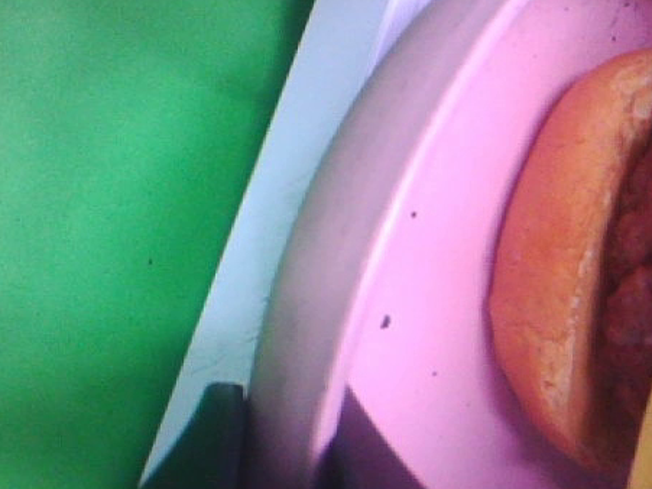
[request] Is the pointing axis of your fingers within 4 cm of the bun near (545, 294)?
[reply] no
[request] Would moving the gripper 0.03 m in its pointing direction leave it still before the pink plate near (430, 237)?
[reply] yes
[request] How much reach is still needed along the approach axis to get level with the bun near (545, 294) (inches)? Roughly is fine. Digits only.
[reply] 2
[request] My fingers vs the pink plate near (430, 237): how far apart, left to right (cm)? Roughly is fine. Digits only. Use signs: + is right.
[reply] 3
